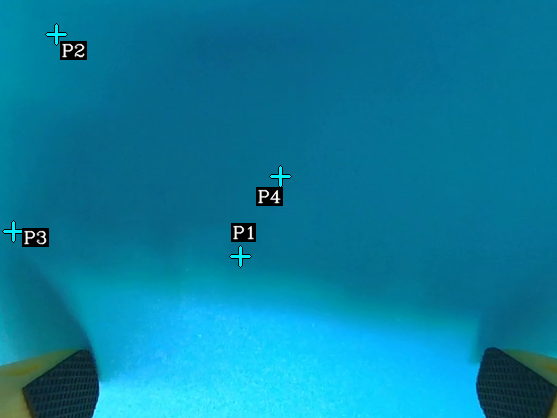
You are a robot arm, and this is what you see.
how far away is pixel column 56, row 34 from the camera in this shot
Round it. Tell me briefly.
Around 7 cm.
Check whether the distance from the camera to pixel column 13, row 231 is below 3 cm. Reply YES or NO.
NO
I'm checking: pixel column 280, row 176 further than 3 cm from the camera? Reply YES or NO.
YES
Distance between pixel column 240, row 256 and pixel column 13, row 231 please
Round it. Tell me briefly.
~5 cm
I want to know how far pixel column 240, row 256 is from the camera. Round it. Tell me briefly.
8 cm, roughly.
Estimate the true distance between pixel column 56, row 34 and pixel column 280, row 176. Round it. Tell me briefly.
About 4 cm apart.
